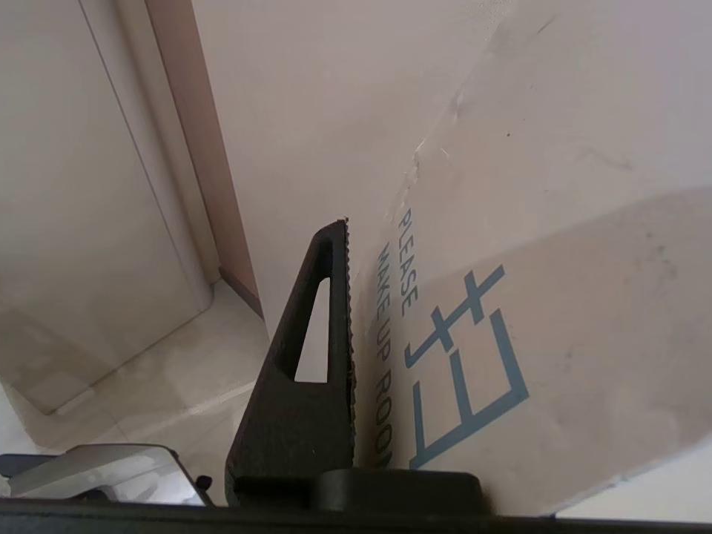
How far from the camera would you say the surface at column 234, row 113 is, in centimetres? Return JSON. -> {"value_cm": 49.3}
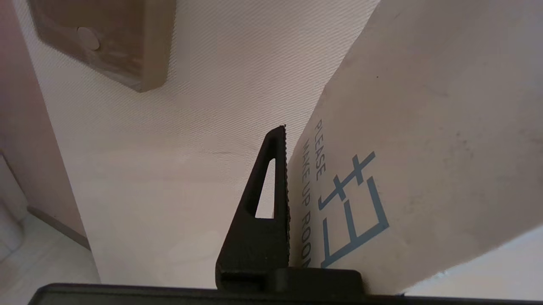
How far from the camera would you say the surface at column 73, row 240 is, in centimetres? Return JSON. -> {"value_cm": 84.6}
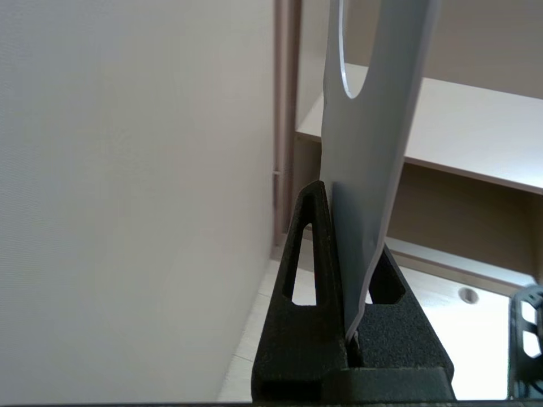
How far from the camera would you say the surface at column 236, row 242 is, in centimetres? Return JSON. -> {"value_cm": 78.4}
